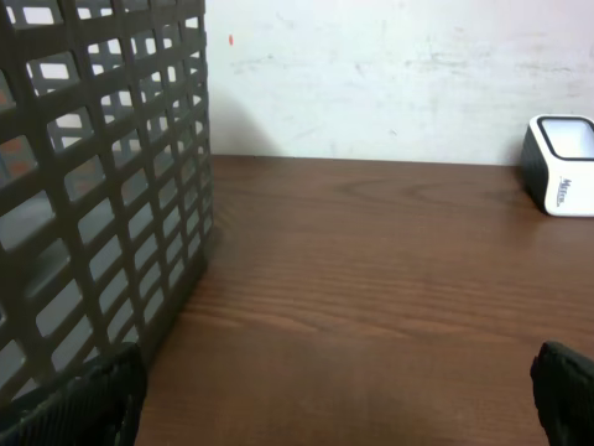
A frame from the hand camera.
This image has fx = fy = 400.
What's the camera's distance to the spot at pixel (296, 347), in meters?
That's 0.309 m.
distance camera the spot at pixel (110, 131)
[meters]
0.213 m or so.
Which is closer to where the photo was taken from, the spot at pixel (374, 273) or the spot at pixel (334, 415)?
Should be the spot at pixel (334, 415).
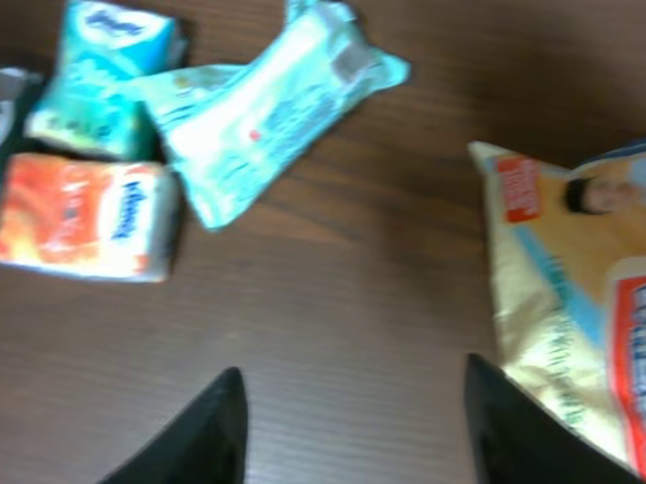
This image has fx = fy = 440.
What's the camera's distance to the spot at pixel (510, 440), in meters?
That's 0.063 m.
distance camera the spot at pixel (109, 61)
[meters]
0.206 m or so.
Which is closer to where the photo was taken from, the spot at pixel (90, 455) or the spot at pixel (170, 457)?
Should be the spot at pixel (170, 457).
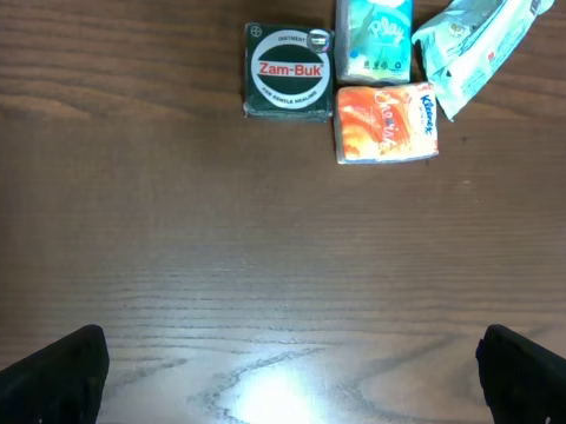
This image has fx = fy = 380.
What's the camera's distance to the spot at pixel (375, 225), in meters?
That's 0.304 m.
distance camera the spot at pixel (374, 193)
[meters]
0.303 m or so.
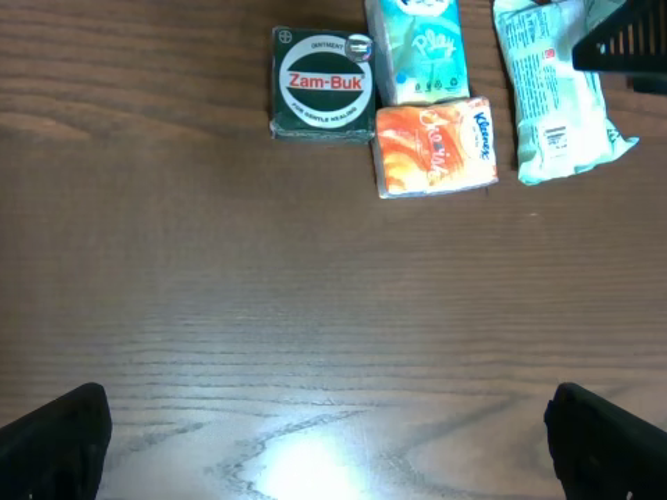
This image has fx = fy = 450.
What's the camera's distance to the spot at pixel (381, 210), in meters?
That's 0.301 m.
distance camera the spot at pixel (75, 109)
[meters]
0.273 m or so.
